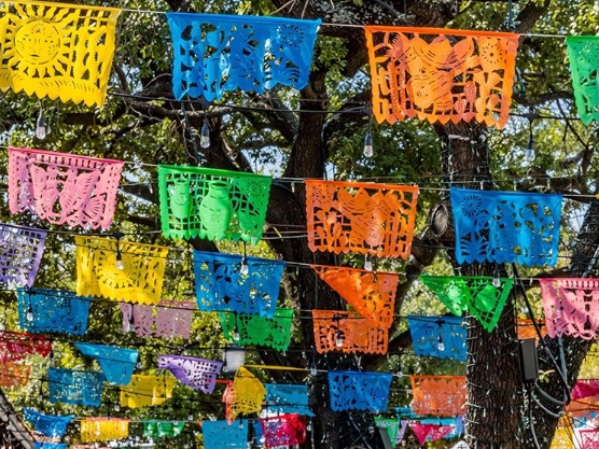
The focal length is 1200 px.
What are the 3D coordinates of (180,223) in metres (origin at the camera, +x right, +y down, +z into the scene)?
(-0.91, -0.01, 9.18)

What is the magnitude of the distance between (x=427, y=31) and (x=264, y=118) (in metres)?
8.71

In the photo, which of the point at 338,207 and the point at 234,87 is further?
the point at 338,207

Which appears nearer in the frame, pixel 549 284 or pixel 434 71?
pixel 434 71

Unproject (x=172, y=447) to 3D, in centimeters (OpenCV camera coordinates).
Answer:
(-233, 411, 2201)

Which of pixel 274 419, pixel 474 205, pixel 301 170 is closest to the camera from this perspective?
pixel 474 205

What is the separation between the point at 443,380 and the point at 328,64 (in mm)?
5688

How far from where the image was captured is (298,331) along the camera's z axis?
18402mm

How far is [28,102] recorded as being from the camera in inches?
543

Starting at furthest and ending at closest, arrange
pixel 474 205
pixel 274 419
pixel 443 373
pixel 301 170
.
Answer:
1. pixel 443 373
2. pixel 274 419
3. pixel 301 170
4. pixel 474 205

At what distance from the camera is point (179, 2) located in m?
13.8

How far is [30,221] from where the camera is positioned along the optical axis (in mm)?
15380

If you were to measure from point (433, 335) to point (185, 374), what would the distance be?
11.2ft

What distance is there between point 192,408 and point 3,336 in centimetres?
755

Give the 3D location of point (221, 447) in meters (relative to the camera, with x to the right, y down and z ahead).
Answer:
(-1.16, 3.31, 17.77)

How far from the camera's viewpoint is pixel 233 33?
7.86 m

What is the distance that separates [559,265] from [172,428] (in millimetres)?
7433

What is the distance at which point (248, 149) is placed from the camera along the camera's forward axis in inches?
677

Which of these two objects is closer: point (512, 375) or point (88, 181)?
point (88, 181)

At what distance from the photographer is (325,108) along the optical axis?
49.5 ft

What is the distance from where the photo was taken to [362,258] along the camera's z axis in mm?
15859

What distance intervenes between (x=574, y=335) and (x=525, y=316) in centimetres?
763

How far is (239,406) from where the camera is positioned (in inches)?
643
